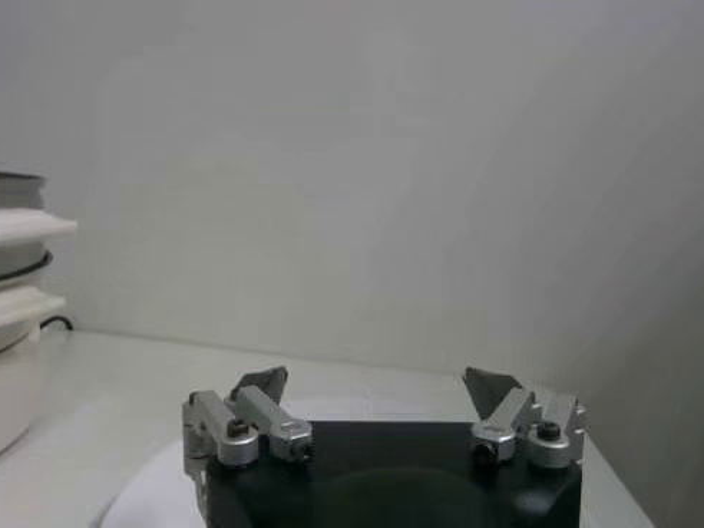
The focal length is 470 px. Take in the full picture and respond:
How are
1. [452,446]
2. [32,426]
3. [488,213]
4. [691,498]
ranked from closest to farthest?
[452,446] < [32,426] < [488,213] < [691,498]

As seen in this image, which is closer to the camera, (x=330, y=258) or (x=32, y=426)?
(x=32, y=426)

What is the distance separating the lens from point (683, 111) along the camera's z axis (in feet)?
1.755

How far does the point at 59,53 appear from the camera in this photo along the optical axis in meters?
0.606

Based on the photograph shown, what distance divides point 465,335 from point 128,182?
491 millimetres

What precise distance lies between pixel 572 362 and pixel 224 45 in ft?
1.961

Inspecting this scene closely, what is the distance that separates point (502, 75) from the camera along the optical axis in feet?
1.786

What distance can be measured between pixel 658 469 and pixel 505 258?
36.7cm

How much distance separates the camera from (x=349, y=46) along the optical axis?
55.5 centimetres

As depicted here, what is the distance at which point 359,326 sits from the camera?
0.623 m

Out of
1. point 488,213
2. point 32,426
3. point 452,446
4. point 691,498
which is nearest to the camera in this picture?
point 452,446

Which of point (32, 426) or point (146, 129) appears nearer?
point (32, 426)

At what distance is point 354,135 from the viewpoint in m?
0.576

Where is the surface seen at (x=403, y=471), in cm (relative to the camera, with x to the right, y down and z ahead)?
(1.6, 6.2, 14.1)

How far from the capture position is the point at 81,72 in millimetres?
608

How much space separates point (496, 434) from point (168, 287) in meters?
0.575

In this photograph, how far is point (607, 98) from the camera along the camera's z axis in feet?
1.767

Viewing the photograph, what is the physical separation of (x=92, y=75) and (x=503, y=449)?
672 mm

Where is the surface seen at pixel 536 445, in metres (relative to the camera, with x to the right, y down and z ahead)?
(0.059, 0.058, 0.148)

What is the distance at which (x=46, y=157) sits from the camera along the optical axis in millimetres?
635

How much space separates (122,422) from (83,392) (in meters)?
0.084

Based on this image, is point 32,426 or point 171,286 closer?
point 32,426

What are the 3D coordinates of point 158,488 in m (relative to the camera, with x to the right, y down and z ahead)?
(-0.136, 0.158, 0.328)
